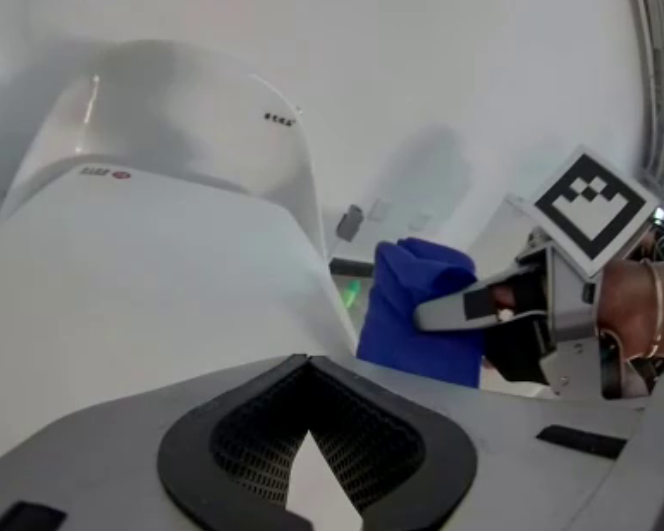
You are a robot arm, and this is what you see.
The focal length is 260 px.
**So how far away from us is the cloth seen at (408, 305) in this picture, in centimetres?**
22.3

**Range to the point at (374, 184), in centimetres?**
93.5

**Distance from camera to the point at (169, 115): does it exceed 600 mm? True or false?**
False

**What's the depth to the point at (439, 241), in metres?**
1.354

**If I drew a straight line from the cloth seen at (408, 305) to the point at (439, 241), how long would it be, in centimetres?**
125.0

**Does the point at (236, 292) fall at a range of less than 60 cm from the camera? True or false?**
True

